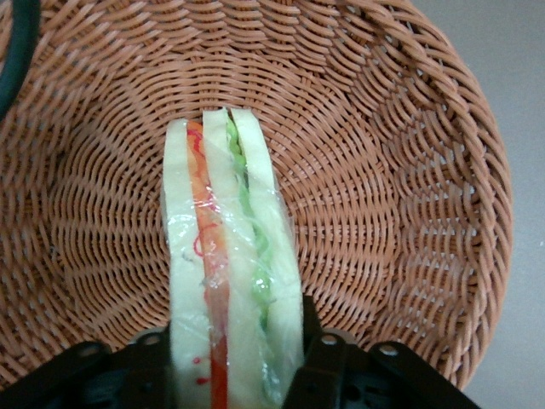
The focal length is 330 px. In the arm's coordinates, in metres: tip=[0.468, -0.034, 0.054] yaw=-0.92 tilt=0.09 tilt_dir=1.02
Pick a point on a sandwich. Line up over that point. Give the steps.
Sandwich: at (230, 256)
Where the gripper would land: (250, 314)
Gap right in the picture ≈ -0.004 m
Gap up in the picture ≈ 0.038 m
Picture right, in the arm's axes = (cos(yaw), sin(yaw)) = (cos(-0.92), sin(-0.92)) = (0.606, -0.796)
Picture up, in the arm's axes = (-sin(yaw), cos(yaw)) = (0.796, 0.606)
Move = gap right * picture right + gap up * picture up = -0.004 * (0.606, -0.796) + 0.038 * (0.796, 0.606) = (0.028, 0.026) m
Target = tip + move = (0.468, -0.034) + (0.028, 0.026) = (0.496, -0.008) m
Distance to move = sqrt(0.028^2 + 0.026^2) = 0.038 m
Already lined up (within 0.02 m)? 0.038 >= 0.02, so no
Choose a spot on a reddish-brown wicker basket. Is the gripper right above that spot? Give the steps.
Reddish-brown wicker basket: at (409, 188)
Where the gripper would land: (250, 314)
Gap right in the picture ≈ 0.088 m
Gap up in the picture ≈ 0.061 m
Picture right, in the arm's axes = (cos(yaw), sin(yaw)) = (cos(-0.92), sin(-0.92)) = (0.606, -0.796)
Picture up, in the arm's axes = (-sin(yaw), cos(yaw)) = (0.796, 0.606)
Move = gap right * picture right + gap up * picture up = 0.088 * (0.606, -0.796) + 0.061 * (0.796, 0.606) = (0.102, -0.033) m
Target = tip + move = (0.468, -0.034) + (0.102, -0.033) = (0.570, -0.067) m
Distance to move = sqrt(0.102^2 + (-0.033)^2) = 0.107 m
Lined up (within 0.02 m)? 0.107 >= 0.02, so no
